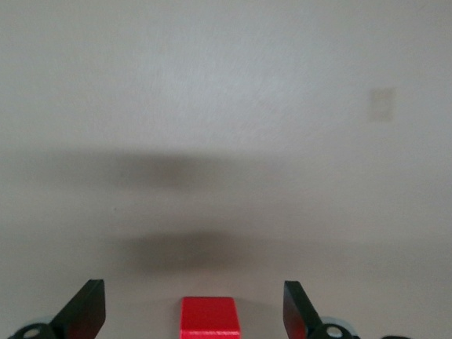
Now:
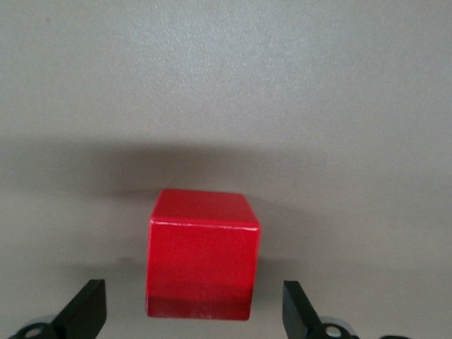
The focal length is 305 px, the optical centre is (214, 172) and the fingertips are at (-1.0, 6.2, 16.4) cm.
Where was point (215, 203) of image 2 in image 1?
[215, 310]
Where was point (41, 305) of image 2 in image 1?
out of view
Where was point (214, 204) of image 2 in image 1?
[215, 311]
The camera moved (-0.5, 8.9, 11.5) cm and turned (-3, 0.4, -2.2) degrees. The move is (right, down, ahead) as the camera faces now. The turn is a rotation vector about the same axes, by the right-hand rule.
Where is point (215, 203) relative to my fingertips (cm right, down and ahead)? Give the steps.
Same point in image 1: (215, 310)
Lens distortion: small
Without the rotation = (215, 310) rotated by (3, -0.4, 2.2) degrees = (208, 291)
Shift in y = 291 - 203 = 88 px
Pixels from centre = 291 - 172 = 119 px
Depth = (focal length * move down - pixels from centre * move ahead) / shift = (305 * 8.9 - 119 * 11.5) / 88 = (2714.5 - 1368.5) / 88 = 1346 / 88 = 15.3 cm
Right of the camera = (x - centre x) * depth / focal length = (215 - 214) * 15.3 / 305 = 0.1 cm
Down from the camera = (y - centre y) * depth / focal length = (203 - 172) * 15.3 / 305 = 1.6 cm
Offset = (right, down, depth) - fingertips = (0.1, 1.6, 15.3) - (-1.0, 6.2, 16.4) = (1.1, -4.6, -1.1) cm
Is that point where the fingertips would close? no
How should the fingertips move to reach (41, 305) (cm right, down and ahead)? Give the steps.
Same point in image 1: out of view, so can't triangulate
Depth by eye ~ 17.6 cm
Right of the camera ~ -10.1 cm
Down from the camera ~ 7.8 cm
Offset = (right, down, depth) - fingertips = (-10.1, 7.8, 17.6) - (-1.0, 6.2, 16.4) = (-9.1, 1.6, 1.2) cm
Is that point where the fingertips would close? no
